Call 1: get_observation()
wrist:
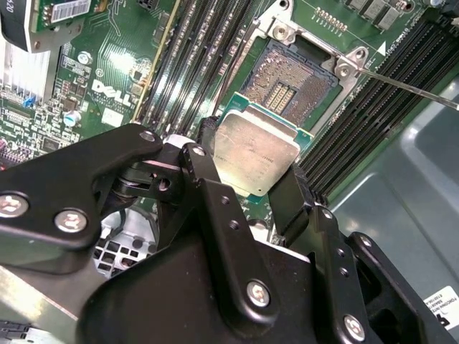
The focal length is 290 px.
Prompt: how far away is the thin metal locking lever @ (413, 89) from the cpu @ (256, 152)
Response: 7.9 cm.

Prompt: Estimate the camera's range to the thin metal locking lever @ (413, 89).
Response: 13.2 cm.

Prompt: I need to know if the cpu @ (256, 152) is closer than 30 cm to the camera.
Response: Yep.

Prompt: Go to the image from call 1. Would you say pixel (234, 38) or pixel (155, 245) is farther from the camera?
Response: Pixel (155, 245).

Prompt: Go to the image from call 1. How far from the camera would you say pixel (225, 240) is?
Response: 7.4 cm.

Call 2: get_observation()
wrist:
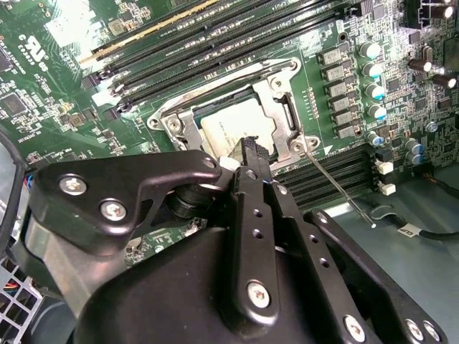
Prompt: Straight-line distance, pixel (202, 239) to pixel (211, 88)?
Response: 11.4 cm.

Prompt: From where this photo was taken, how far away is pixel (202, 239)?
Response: 8.4 cm.

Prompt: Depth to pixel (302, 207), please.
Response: 22.7 cm.

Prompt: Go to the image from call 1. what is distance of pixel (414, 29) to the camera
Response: 16.2 cm.

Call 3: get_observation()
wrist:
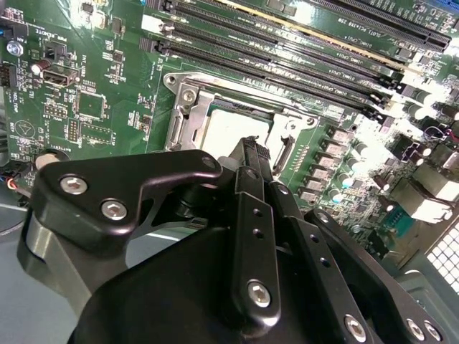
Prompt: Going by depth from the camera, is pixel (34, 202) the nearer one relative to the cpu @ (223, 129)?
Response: Yep.

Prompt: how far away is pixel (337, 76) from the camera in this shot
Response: 17.4 cm.

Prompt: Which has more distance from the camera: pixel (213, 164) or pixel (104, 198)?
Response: Pixel (213, 164).

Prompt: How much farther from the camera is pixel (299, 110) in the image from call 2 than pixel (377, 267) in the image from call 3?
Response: 8.4 cm.

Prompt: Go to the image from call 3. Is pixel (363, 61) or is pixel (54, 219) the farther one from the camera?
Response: Pixel (363, 61).

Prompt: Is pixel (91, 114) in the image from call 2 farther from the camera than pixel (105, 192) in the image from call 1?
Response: Yep.

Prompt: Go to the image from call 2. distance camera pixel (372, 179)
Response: 20.4 cm.

